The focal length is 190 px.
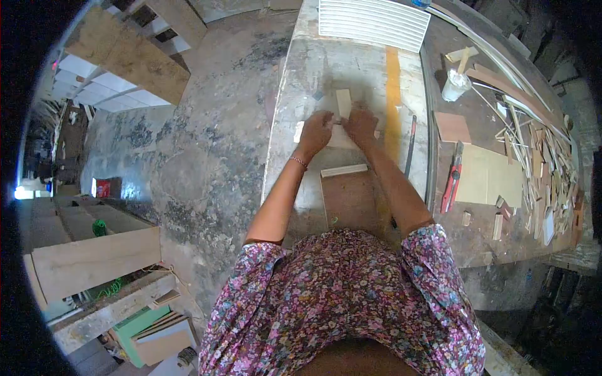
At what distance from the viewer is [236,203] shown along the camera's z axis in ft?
4.543

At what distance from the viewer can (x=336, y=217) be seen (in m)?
0.468

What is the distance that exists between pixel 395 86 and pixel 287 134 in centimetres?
35.0

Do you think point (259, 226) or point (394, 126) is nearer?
point (259, 226)

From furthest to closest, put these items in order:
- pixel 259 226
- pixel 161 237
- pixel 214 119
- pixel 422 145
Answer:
1. pixel 161 237
2. pixel 214 119
3. pixel 422 145
4. pixel 259 226

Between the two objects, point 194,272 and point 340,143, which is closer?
point 340,143

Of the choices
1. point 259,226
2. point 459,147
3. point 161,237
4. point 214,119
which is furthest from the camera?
point 161,237

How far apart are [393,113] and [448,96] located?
17.9 centimetres

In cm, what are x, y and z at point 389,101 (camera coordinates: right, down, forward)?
(22.0, -26.3, 46.6)

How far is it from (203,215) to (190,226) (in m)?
0.190

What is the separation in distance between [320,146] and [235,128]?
1.252m

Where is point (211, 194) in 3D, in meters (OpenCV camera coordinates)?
(-0.800, 0.003, 1.387)

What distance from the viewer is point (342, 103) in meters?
0.467

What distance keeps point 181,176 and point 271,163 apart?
1401 millimetres

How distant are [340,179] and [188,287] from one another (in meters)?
1.911

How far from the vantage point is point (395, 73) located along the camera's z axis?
46.4 centimetres

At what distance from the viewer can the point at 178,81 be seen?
1407 millimetres

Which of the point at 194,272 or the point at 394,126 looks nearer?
the point at 394,126

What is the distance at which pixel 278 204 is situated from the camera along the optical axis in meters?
0.335

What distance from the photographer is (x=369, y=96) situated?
1.543 ft

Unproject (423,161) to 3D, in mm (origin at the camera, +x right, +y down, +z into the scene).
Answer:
(307, -92, 460)

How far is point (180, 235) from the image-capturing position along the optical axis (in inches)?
56.98

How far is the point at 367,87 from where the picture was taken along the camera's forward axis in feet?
1.538
